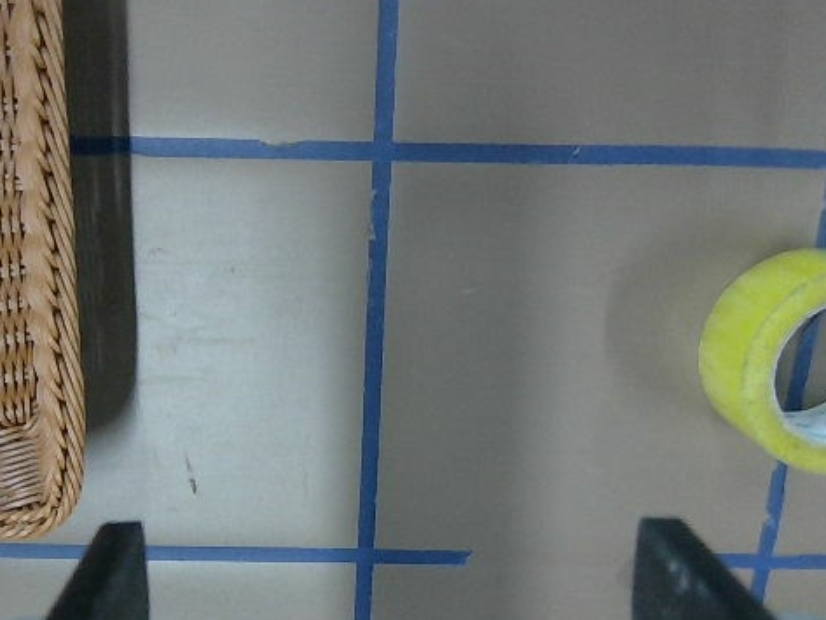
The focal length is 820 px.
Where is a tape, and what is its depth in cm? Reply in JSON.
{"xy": [779, 294], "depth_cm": 40.5}
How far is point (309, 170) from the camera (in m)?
0.42
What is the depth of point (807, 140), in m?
0.42
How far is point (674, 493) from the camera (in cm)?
48.0
